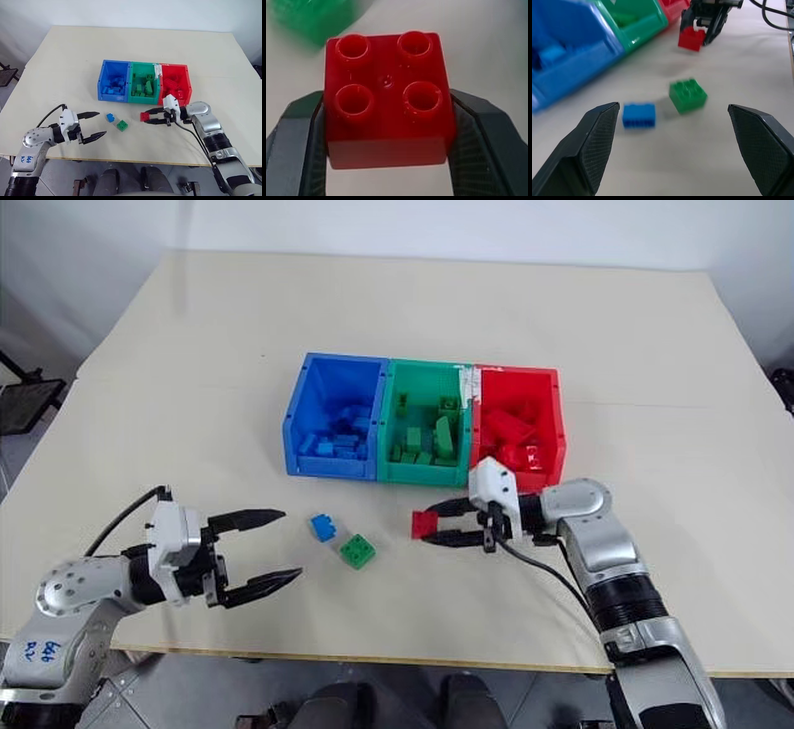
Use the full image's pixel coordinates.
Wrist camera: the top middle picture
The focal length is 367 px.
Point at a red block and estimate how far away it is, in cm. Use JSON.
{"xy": [387, 100], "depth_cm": 8.8}
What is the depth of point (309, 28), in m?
0.170
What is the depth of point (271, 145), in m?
0.070
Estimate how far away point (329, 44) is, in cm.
9.8
